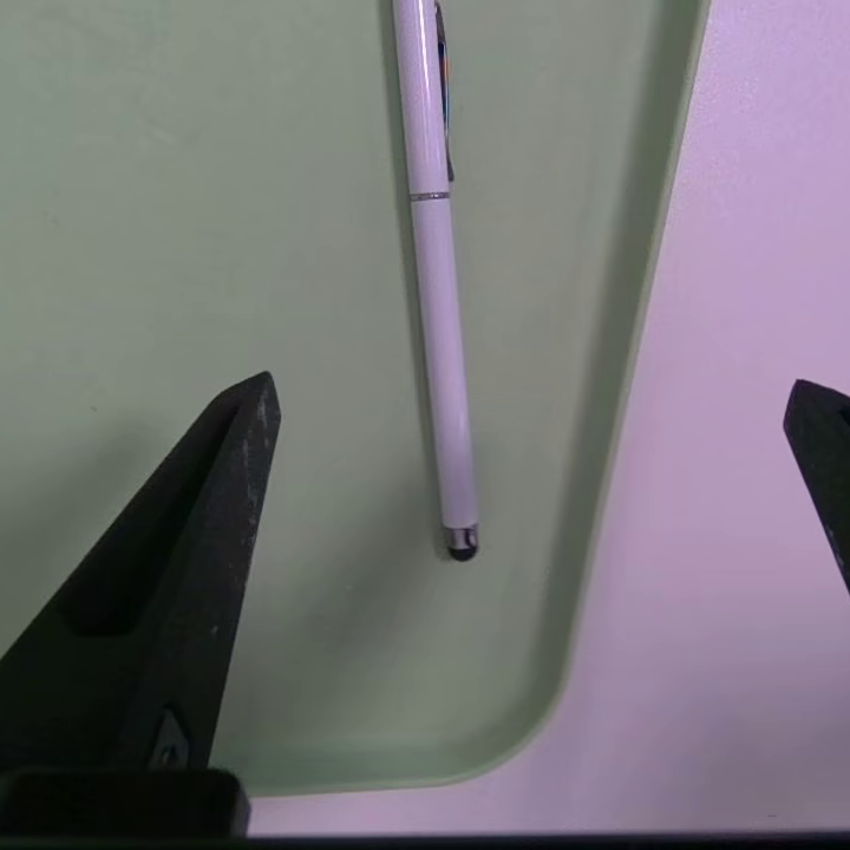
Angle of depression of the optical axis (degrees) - 71 deg
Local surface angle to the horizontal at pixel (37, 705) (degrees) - 68 deg
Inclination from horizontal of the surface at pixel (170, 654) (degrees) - 73 deg
